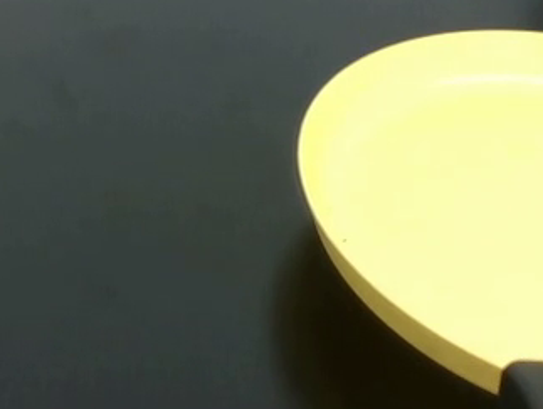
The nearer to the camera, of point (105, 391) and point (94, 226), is point (105, 391).
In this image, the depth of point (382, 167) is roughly 361 millimetres.
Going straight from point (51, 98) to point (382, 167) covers 136 millimetres.
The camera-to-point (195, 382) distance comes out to 301 millimetres.
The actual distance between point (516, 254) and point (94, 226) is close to 141 millimetres.
